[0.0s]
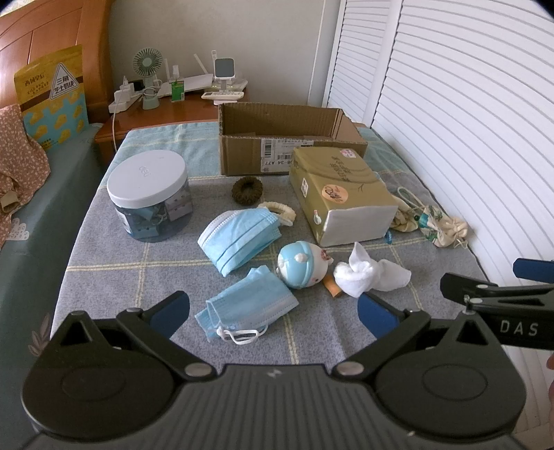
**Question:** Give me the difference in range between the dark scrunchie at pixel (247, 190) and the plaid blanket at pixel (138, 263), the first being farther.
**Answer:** 90 mm farther.

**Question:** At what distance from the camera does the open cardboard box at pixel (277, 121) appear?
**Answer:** Around 449 mm.

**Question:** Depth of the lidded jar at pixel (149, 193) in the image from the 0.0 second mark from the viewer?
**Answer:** 241 mm, roughly.

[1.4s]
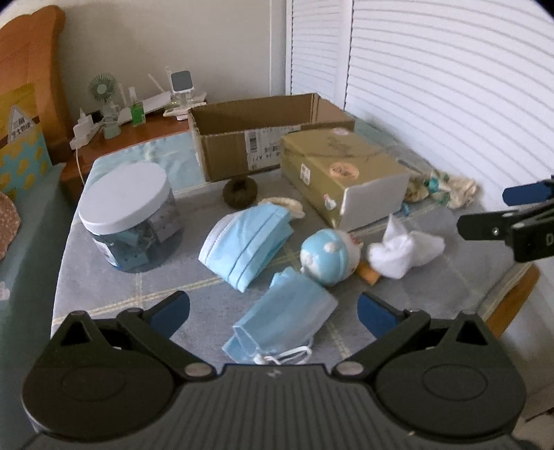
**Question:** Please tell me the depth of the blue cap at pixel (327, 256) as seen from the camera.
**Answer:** Roughly 191 mm from the viewpoint.

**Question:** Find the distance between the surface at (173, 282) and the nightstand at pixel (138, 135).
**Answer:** ~593 mm

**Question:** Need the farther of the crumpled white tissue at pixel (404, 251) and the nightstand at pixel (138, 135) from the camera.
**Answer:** Farther: the nightstand

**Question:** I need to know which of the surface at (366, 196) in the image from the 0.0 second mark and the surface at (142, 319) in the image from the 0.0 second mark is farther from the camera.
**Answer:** Farther: the surface at (366, 196) in the image from the 0.0 second mark

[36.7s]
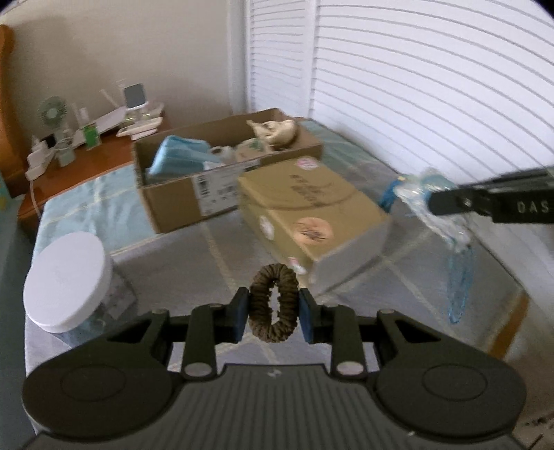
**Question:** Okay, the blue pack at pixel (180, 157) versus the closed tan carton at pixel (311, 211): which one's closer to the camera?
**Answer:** The closed tan carton is closest.

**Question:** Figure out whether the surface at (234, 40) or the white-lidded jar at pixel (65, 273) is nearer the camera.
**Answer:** The white-lidded jar at pixel (65, 273) is in front.

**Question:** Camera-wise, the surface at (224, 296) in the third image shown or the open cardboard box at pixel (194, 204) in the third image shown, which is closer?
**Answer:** The surface at (224, 296) in the third image shown, I think.

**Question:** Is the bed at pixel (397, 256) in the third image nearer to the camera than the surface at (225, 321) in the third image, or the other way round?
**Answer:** The surface at (225, 321) in the third image is nearer.

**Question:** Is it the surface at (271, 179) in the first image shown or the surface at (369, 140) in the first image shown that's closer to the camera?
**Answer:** That's the surface at (271, 179) in the first image shown.

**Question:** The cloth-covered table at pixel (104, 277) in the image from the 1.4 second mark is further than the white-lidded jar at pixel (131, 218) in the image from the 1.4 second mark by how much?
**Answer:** Roughly 34 mm farther from the camera.

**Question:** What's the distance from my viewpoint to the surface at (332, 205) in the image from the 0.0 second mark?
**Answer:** 263 mm from the camera.

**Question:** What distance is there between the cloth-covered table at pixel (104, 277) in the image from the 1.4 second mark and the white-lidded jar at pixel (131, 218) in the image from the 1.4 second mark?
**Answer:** 89 mm or so.

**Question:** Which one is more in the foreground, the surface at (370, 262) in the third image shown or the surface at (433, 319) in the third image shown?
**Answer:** The surface at (433, 319) in the third image shown, I think.

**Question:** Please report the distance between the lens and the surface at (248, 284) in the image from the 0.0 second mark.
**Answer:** Close to 220 mm.

